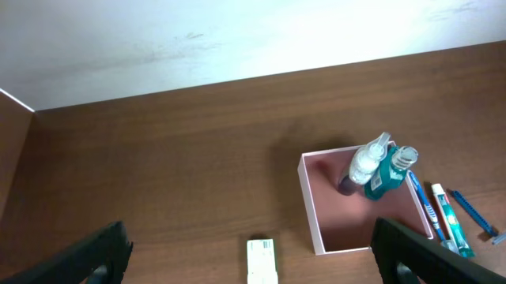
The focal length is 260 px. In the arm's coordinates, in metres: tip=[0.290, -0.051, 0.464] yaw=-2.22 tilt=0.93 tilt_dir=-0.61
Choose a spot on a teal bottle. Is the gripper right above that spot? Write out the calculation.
Teal bottle: at (389, 177)
Where the gripper would land: (267, 266)
Offset right in the picture ≈ 0.220 m
Offset up in the picture ≈ 0.140 m
Picture right, in the arm's axes = (cos(yaw), sin(yaw)) = (cos(-2.22), sin(-2.22)) = (-0.605, -0.797)
Picture up, in the arm's axes = (-sin(yaw), cos(yaw)) = (0.797, -0.605)
Move = offset right * picture right + offset up * picture up = 0.220 * (-0.605, -0.797) + 0.140 * (0.797, -0.605) = (-0.022, -0.260) m
Target = tip + move = (0.290, -0.051) + (-0.022, -0.260) = (0.268, -0.311) m
Length of the move = sqrt((-0.022)^2 + (-0.260)^2) = 0.261 m
Lined up (within 0.02 m)? 0.261 >= 0.02, so no
